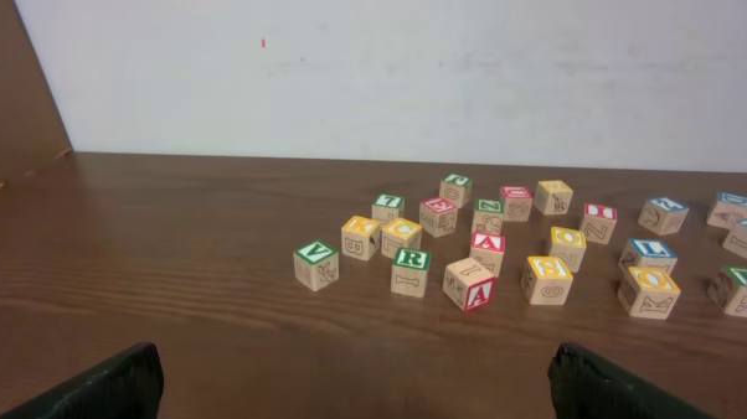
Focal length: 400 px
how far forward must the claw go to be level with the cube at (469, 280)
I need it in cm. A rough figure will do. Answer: 20 centimeters
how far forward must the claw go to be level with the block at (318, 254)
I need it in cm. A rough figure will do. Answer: 24 centimeters
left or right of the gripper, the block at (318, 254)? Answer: Left
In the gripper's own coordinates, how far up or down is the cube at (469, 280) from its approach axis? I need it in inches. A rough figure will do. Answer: Down: 5 inches
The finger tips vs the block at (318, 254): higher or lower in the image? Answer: Lower
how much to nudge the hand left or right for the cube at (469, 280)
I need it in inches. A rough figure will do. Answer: Right: 4 inches
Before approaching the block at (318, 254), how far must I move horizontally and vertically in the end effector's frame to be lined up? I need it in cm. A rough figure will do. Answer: Left: 3 centimeters / down: 11 centimeters
